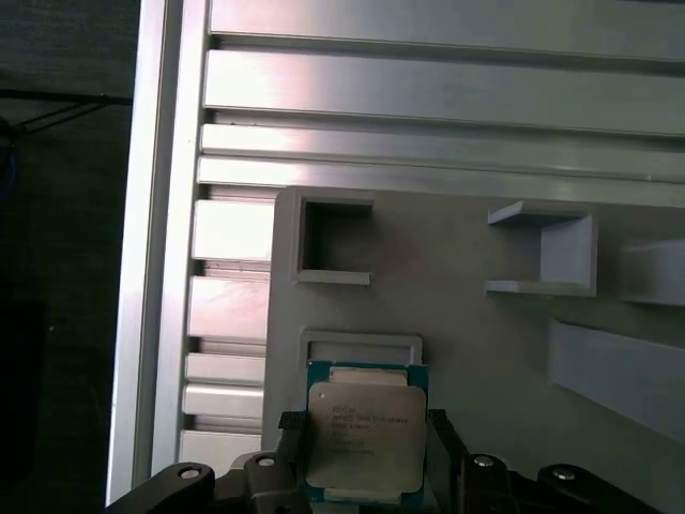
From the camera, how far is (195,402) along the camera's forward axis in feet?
0.718

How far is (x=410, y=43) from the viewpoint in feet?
0.730

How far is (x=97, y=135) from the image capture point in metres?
1.076

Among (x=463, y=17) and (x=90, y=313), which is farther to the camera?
(x=90, y=313)

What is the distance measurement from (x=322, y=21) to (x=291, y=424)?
0.198 metres

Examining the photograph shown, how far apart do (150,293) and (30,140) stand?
3.772 feet

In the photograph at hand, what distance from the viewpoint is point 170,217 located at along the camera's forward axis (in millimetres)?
221

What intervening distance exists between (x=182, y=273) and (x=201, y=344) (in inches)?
1.51

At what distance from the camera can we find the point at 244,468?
11.2 cm

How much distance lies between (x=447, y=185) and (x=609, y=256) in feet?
0.291

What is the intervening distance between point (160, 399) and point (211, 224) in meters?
0.095

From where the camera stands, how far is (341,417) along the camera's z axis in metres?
0.150

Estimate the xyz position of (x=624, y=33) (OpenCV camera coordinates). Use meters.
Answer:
(0.150, -0.120, 0.222)

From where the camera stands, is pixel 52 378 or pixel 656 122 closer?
pixel 656 122

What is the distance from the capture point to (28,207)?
1068 mm

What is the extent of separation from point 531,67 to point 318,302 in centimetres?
16.6

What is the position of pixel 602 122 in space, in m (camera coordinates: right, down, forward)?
(0.138, -0.073, 0.221)

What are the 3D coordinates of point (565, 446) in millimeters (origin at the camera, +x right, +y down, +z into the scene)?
(113, 93, 211)

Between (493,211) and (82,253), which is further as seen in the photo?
(82,253)

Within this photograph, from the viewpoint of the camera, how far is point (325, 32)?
0.223 meters

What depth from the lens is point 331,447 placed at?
0.493 ft
